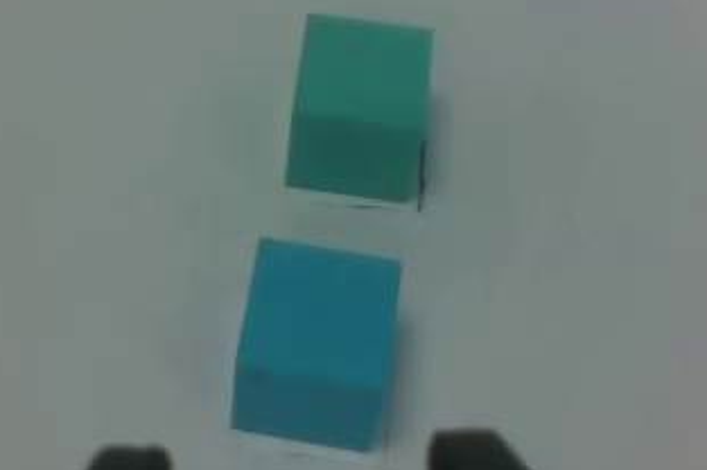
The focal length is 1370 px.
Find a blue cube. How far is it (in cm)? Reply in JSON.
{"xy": [315, 344], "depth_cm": 36.3}
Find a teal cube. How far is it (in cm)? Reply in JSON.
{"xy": [360, 105], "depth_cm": 41.4}
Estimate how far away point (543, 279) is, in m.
0.428
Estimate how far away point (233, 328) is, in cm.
41.1
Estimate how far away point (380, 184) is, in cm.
43.5
